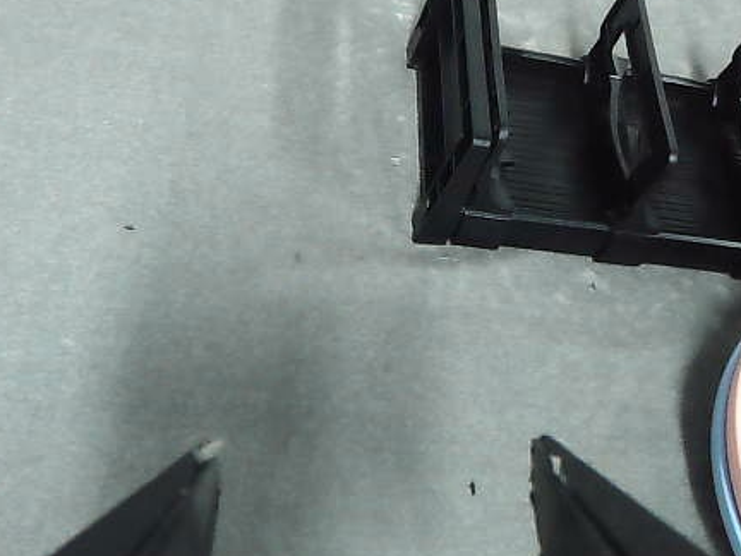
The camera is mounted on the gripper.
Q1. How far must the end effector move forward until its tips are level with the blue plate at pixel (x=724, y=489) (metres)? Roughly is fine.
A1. Around 0.16 m to go.

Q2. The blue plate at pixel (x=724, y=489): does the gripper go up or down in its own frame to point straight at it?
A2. Shift down.

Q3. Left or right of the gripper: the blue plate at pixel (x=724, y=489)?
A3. Right, as far as I can tell.

